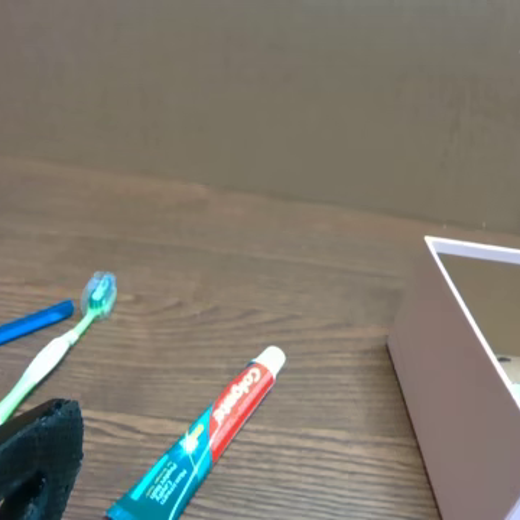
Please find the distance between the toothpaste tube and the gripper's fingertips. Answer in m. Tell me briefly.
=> It's 0.182 m.
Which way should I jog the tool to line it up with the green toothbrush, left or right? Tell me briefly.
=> Confirmed: left.
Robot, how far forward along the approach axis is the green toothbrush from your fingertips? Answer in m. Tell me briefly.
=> About 0.228 m.
